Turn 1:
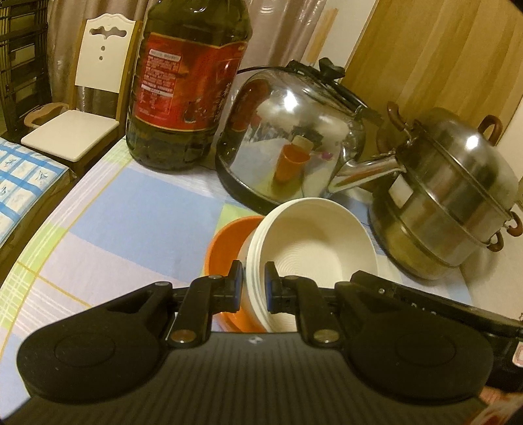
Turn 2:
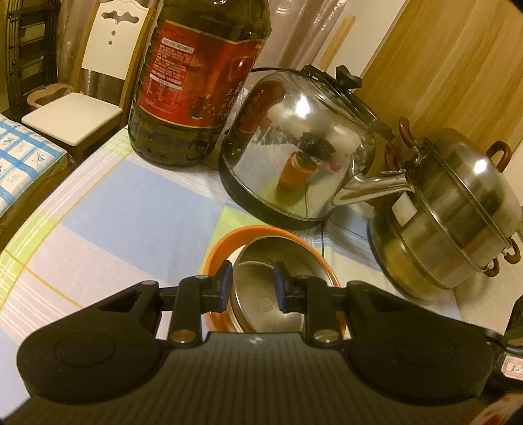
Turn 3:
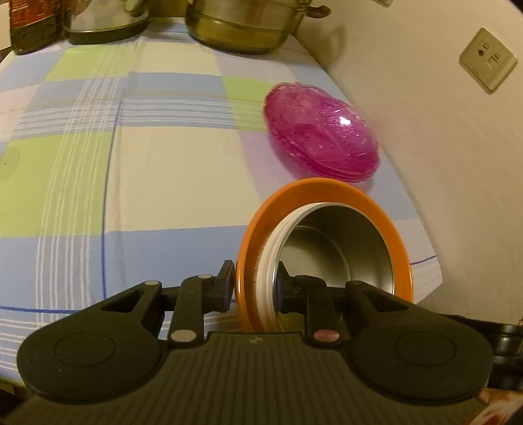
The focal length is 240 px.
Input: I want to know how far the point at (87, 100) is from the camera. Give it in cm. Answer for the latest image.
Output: 27.9
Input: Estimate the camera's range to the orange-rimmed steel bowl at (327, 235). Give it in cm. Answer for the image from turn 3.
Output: 19.4
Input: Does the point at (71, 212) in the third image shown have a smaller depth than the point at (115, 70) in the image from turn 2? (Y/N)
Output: Y
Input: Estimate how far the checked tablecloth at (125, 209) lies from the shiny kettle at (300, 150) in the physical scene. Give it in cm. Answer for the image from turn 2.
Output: 24.1
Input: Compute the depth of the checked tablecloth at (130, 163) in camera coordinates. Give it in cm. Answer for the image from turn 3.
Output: 25.2
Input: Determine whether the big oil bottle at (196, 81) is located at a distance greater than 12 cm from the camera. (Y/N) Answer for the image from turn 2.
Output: Y
